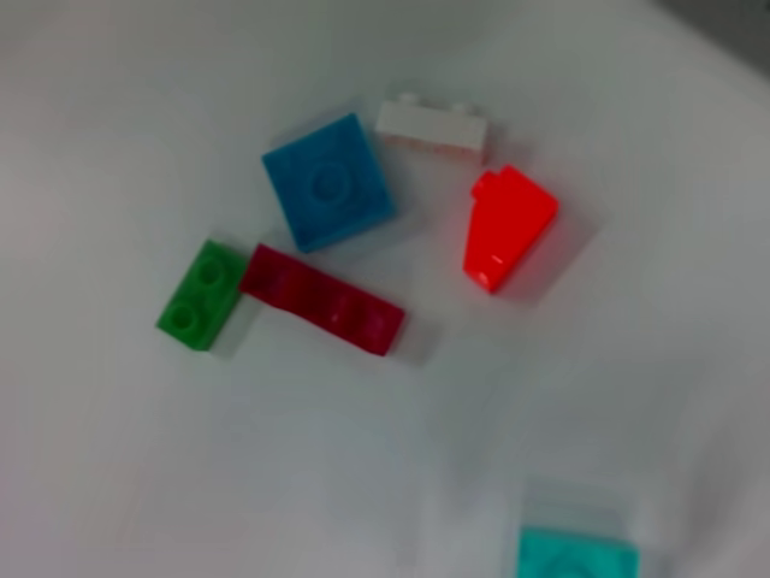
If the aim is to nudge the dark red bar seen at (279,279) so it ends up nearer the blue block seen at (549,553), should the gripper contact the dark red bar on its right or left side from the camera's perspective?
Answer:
left
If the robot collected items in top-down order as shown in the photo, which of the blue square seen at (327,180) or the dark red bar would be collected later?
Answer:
the dark red bar
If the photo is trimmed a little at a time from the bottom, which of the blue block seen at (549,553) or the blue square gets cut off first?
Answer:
the blue block
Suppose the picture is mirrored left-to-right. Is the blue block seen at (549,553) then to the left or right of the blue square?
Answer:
left
